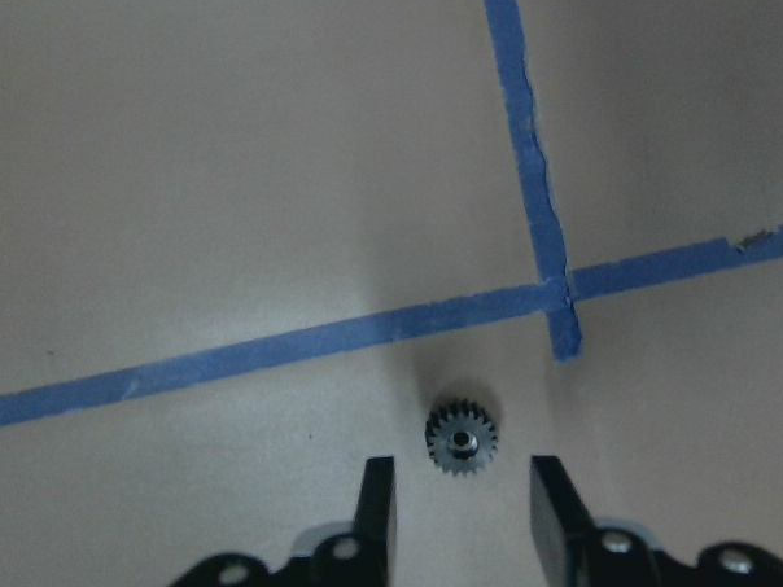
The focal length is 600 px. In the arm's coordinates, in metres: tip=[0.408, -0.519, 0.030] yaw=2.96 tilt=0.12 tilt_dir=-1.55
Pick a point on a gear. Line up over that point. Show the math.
Gear: pixel (462, 438)
Where the gripper would land: (457, 458)
Offset right in the image ≈ 0.002 m
Offset up in the image ≈ 0.006 m
Image right, in the arm's axes = (cos(yaw), sin(yaw)) = (cos(2.96), sin(2.96)) = (-0.984, 0.181)
Image up, in the arm's axes = (-sin(yaw), cos(yaw)) = (-0.181, -0.984)
Move = offset right * image right + offset up * image up = 0.002 * (-0.984, 0.181) + 0.006 * (-0.181, -0.984) = (-0.003, -0.006) m
Goal = tip + move = (0.408, -0.519) + (-0.003, -0.006) = (0.405, -0.525) m
Length of the move = sqrt((-0.003)^2 + (-0.006)^2) = 0.007 m
Lined up before the move (within 0.02 m)? 0.007 < 0.02, so yes
